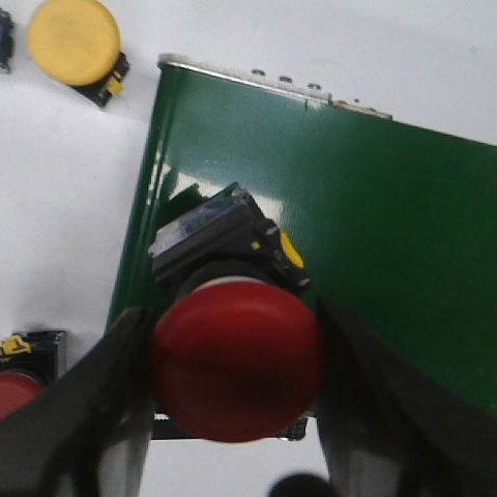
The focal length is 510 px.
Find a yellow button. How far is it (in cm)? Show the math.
Location: (72, 33)
Edge pixels: (28, 42), (120, 42)
Span in the image = 120 - 28 = 92 px
True span: about 3.7 cm
Depth = focal length * true span / span in the image = 510 * 3.7 / 92 = 20.5 cm
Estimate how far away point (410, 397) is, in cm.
7.9
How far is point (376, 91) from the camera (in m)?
0.313
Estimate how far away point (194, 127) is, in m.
0.228
